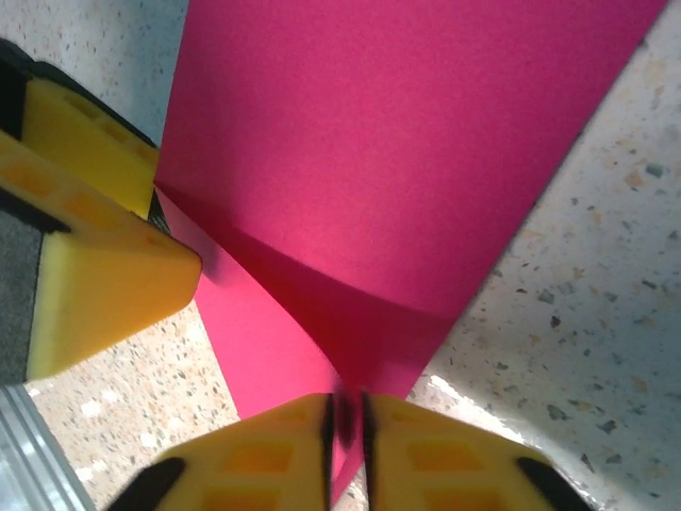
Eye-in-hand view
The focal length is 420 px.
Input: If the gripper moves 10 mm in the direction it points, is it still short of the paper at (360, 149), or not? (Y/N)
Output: Y
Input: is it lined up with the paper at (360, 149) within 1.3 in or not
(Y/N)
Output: N
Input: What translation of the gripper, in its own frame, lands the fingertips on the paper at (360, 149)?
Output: 3 mm to the right, then 51 mm up, then 37 mm forward
